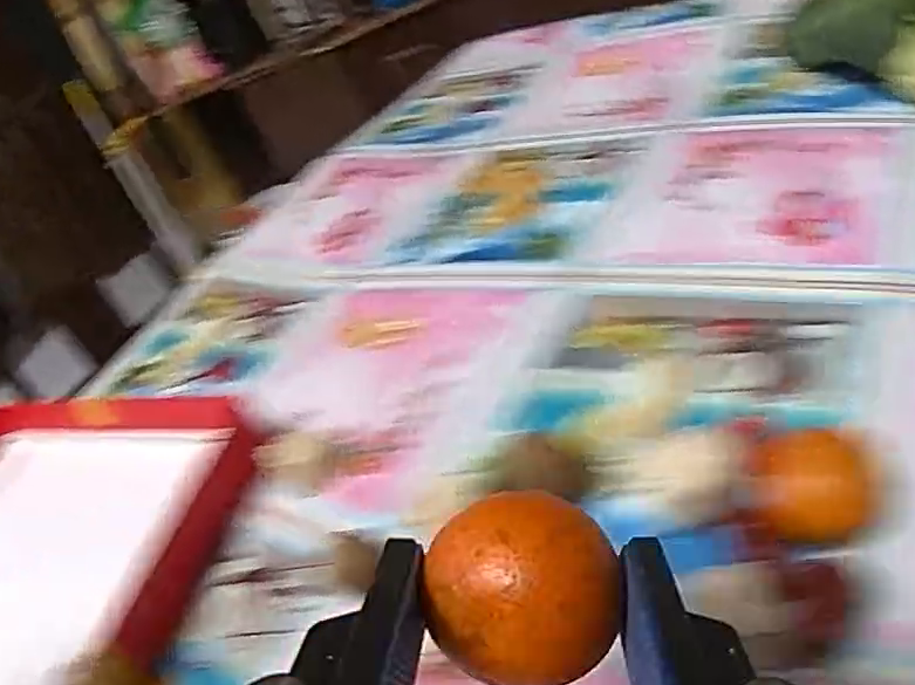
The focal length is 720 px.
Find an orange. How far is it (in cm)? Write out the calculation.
Location: (521, 579)
Endpoints: (422, 590), (619, 590)
Size in the image = 619 - 422 = 197 px
Physical size ≈ 3.1 cm
Depth = focal length · physical size / size in the image = 720 · 3.1 / 197 = 11.3 cm
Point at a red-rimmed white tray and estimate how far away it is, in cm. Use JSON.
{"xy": [66, 531], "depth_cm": 30.6}
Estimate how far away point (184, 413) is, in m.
0.32
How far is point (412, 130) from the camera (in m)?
0.55
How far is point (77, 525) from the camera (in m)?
0.31
